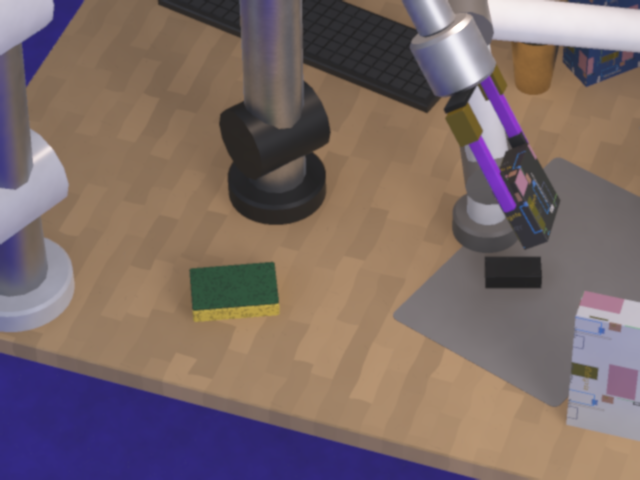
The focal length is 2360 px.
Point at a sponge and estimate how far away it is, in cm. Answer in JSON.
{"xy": [234, 291], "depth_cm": 284.6}
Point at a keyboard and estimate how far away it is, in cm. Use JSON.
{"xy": [340, 45], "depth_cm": 317.9}
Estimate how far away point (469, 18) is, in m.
2.40
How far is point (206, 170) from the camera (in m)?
3.04
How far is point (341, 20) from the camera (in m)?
3.22
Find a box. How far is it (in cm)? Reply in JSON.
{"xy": [513, 272], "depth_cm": 286.5}
